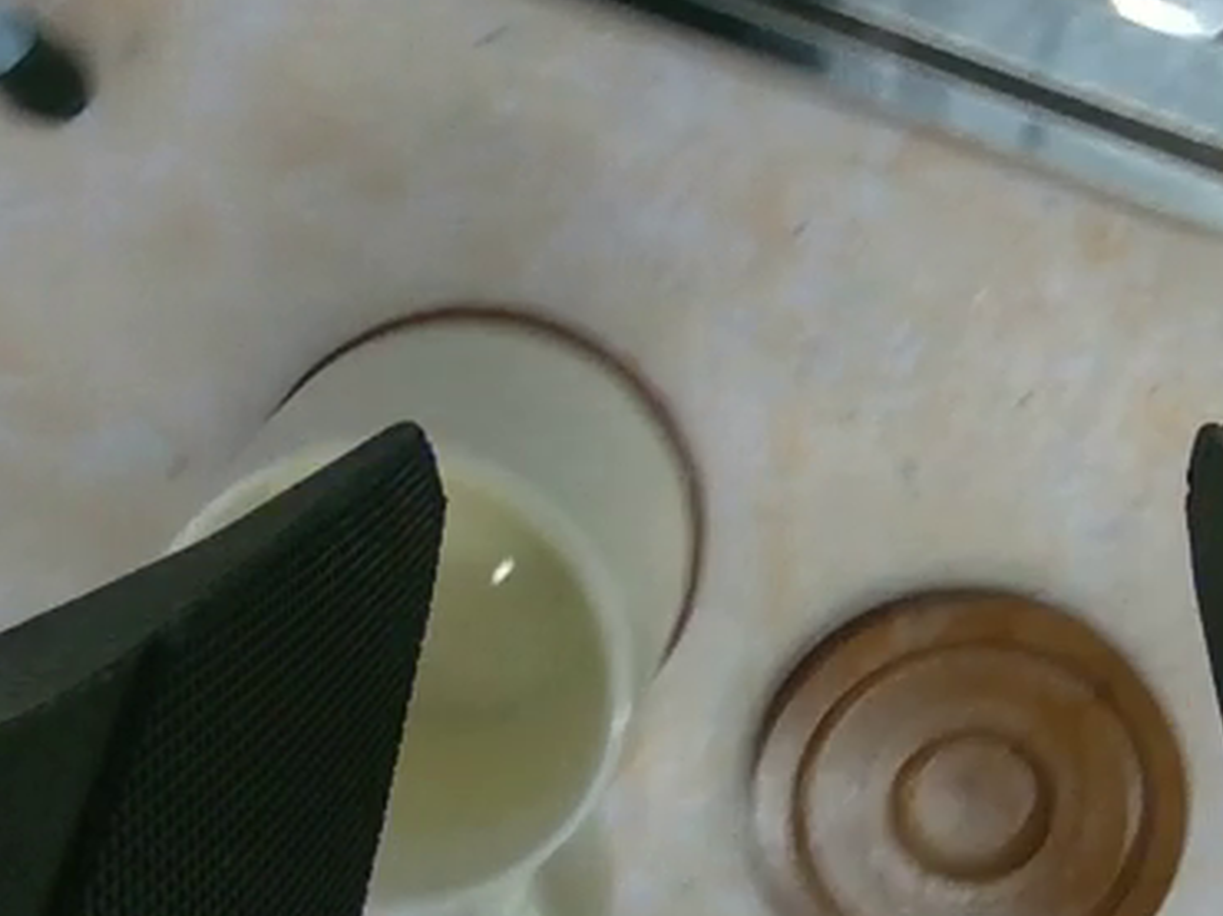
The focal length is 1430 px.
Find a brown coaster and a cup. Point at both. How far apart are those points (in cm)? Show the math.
Brown coaster: pixel (970, 782), depth ≈ 35.1 cm
Cup: pixel (570, 540), depth ≈ 25.0 cm
Offset across the image ≈ 11.3 cm
Depth offset = 35.1 - 25.0 = 10.1 cm
Total distance = sqrt(offset across the image^2 + depth offset^2) = sqrt(11.3^2 + 10.1^2) = 15.2 cm
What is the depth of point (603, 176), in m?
0.340
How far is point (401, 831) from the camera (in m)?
0.276
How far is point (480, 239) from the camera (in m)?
0.341
